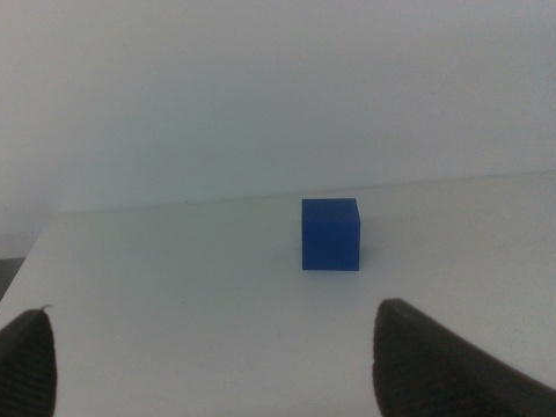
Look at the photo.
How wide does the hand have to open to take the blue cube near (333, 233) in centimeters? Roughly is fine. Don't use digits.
Five centimetres.

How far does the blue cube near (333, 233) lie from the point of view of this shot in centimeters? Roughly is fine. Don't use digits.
Forty-seven centimetres.

